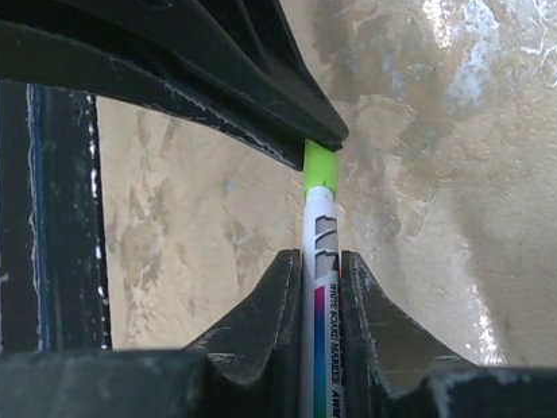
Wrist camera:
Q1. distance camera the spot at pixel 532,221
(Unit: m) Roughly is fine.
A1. 0.19 metres

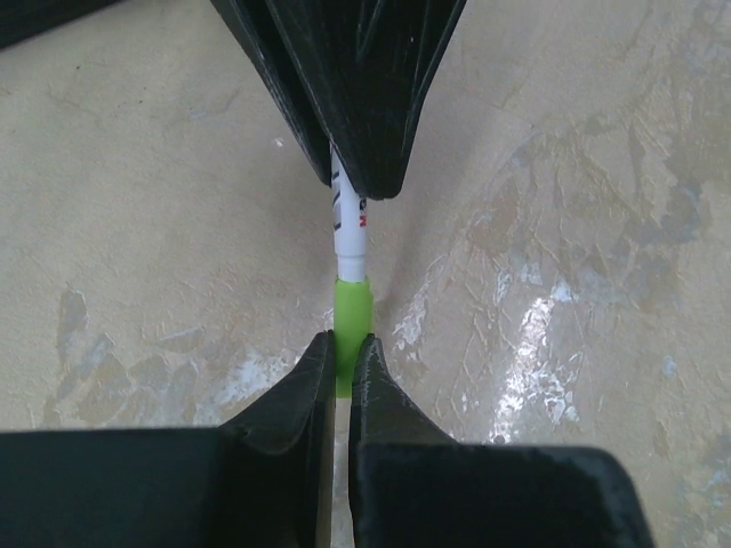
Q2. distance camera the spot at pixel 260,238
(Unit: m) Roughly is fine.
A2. 0.21 metres

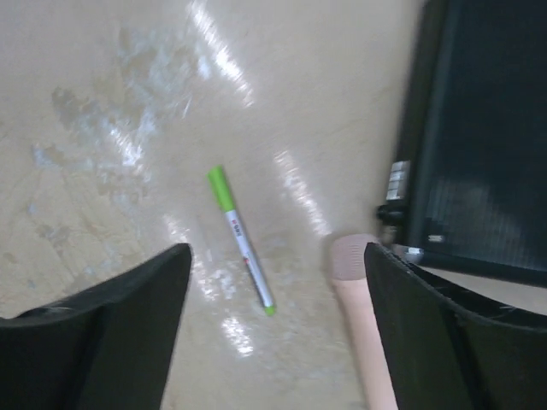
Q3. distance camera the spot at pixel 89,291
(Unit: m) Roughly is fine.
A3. 0.09 metres

